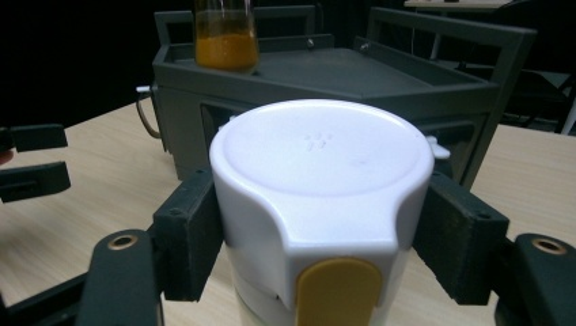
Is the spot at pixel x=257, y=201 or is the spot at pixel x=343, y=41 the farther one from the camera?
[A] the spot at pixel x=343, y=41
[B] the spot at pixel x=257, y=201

A

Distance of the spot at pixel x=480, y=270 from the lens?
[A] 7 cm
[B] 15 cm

A

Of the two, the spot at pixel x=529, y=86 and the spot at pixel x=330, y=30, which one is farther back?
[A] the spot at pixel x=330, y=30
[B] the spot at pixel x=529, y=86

A

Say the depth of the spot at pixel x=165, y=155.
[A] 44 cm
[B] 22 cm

A

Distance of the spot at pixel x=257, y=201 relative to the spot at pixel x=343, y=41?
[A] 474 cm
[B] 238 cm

B

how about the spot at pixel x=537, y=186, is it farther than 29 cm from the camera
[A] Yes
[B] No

A

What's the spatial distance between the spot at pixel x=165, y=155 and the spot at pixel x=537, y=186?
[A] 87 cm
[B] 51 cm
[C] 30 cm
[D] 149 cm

B

